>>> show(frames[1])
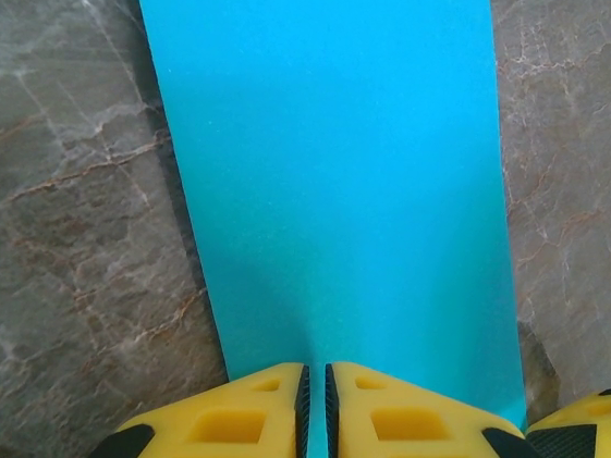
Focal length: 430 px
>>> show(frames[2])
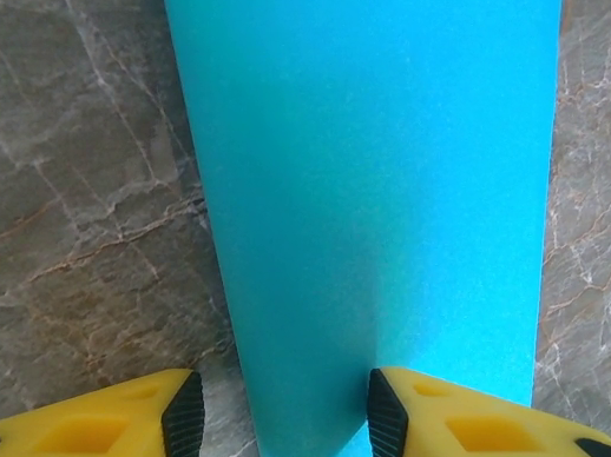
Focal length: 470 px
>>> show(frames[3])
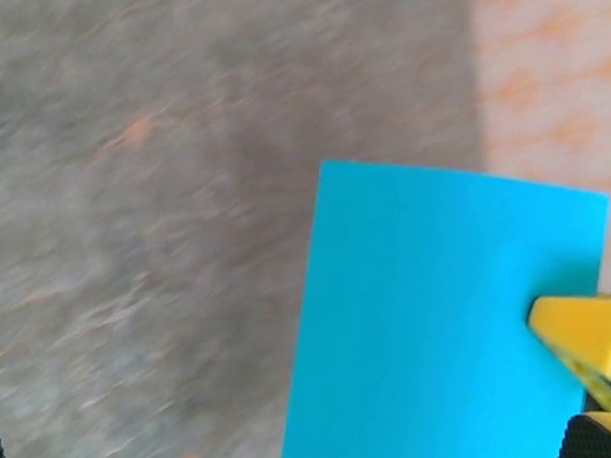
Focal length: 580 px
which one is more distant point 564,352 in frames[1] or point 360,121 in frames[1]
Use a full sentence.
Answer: Out of point 564,352 in frames[1] and point 360,121 in frames[1], the one further from the camera is point 564,352 in frames[1].
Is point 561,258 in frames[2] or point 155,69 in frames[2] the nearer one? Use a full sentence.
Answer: Between point 561,258 in frames[2] and point 155,69 in frames[2], the lens is nearest to point 155,69 in frames[2].
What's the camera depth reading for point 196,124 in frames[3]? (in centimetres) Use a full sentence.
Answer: The picture puts point 196,124 in frames[3] at a depth of 31.8 cm.
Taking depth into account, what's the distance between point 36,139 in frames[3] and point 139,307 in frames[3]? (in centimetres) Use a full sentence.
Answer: The real-world distance between point 36,139 in frames[3] and point 139,307 in frames[3] is approximately 9.0 cm.
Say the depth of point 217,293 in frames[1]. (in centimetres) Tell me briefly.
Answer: The depth of point 217,293 in frames[1] is 8.4 cm.
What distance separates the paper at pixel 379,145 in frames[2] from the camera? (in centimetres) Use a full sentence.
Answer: From the lens, the paper at pixel 379,145 in frames[2] is about 8.9 cm away.
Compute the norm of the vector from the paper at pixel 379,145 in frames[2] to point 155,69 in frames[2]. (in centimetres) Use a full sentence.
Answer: The vector from the paper at pixel 379,145 in frames[2] to point 155,69 in frames[2] has a length of 4.2 cm.
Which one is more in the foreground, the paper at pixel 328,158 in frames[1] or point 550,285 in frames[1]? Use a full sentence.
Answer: Comparing the paper at pixel 328,158 in frames[1] with point 550,285 in frames[1], the nearer to the camera is the paper at pixel 328,158 in frames[1].
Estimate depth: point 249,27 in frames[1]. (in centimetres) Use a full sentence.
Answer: Looking through the camera, point 249,27 in frames[1] is about 8.2 cm away.
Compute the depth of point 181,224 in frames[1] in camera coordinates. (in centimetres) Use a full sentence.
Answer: From where the picture was taken, point 181,224 in frames[1] is about 8.1 cm away.
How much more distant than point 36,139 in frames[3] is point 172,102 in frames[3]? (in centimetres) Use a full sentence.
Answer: The distance from the camera to point 172,102 in frames[3] minus the distance to point 36,139 in frames[3] comes out to 6.7 cm.
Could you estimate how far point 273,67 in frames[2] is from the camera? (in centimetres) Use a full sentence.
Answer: In camera coordinates, point 273,67 in frames[2] has a depth of 7.5 cm.
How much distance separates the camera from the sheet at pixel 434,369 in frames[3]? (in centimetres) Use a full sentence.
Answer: In camera coordinates, the sheet at pixel 434,369 in frames[3] has a depth of 26.4 cm.
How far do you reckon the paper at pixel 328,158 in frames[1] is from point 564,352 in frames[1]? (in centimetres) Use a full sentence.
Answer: The 3D distance between the paper at pixel 328,158 in frames[1] and point 564,352 in frames[1] comes to 12.5 cm.
